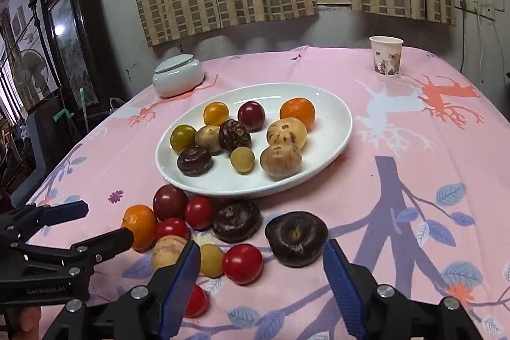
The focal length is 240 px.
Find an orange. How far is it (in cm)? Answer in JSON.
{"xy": [300, 108], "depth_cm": 28.6}
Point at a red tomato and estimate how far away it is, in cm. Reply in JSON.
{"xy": [243, 259], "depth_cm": 17.1}
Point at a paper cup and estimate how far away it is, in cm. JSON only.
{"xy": [387, 48], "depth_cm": 36.9}
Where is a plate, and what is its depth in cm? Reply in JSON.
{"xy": [330, 133], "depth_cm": 29.1}
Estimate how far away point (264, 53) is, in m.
0.673
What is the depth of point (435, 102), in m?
0.308
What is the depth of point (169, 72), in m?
0.514
